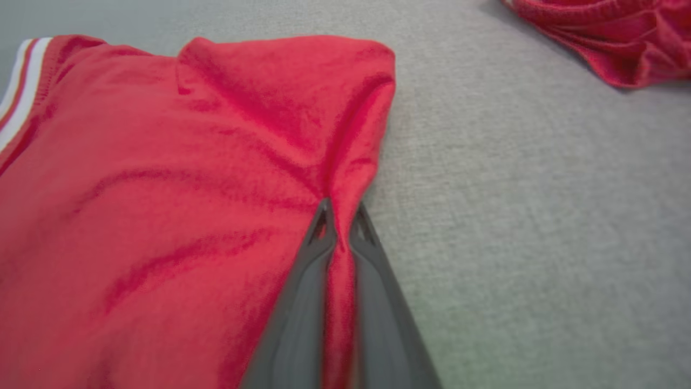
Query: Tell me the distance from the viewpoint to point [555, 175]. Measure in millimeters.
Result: 107 millimeters from the camera.
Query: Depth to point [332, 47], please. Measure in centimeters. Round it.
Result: Maybe 11 centimeters.
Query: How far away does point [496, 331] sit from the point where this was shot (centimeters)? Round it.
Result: 8 centimeters, roughly.
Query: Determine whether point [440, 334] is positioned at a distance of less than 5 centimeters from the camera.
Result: Nope.
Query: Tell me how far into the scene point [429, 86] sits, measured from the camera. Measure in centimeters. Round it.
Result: Point [429, 86] sits about 14 centimeters away.
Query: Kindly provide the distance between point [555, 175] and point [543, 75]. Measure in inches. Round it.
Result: Somewhere around 3 inches.
